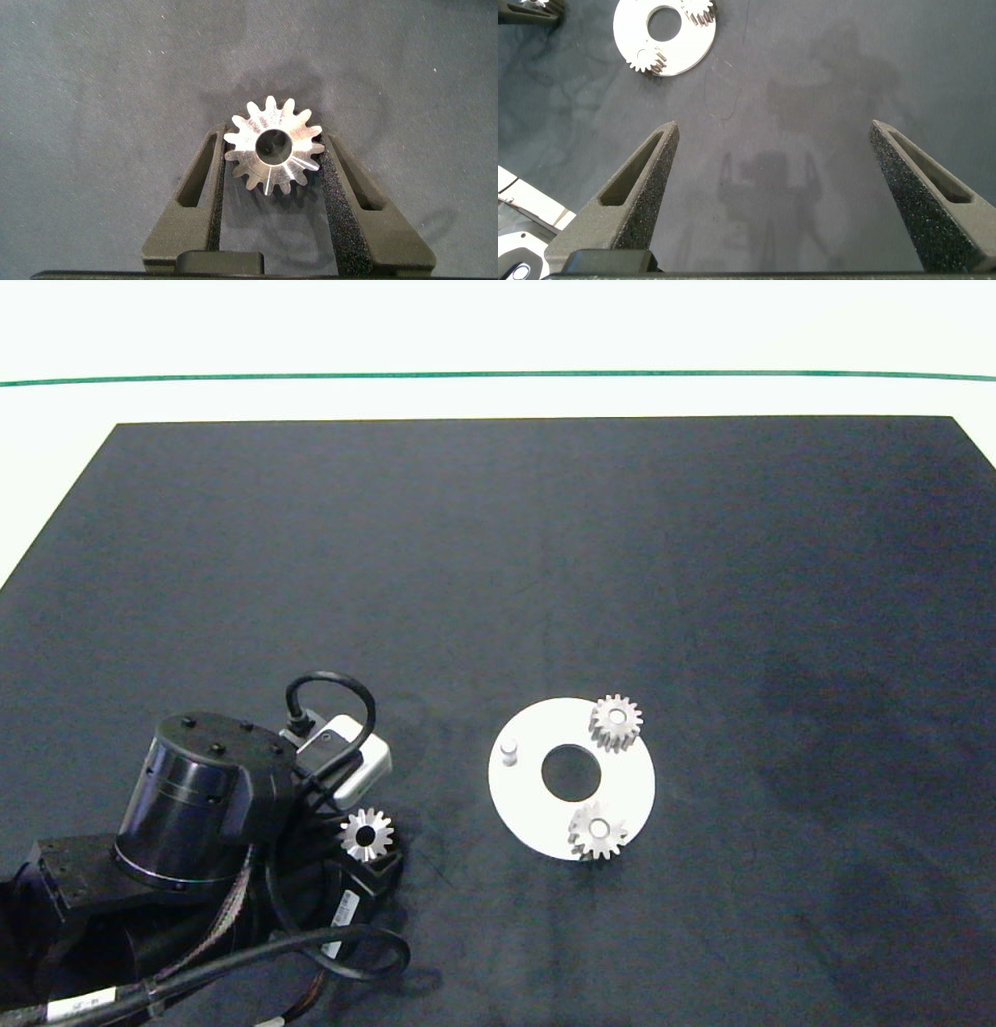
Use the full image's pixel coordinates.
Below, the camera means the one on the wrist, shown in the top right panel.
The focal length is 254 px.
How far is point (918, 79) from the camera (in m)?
0.314
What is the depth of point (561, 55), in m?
0.349
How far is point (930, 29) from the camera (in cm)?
31.5
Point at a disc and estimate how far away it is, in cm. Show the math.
Pixel: (685, 49)
Opposite edges: (615, 38), (713, 38)
Apparent size = 713 − 615 = 98 px
Physical size ≈ 13.3 cm
Depth = focal length × physical size / apparent size = 254 × 13.3 / 98 = 34.5 cm
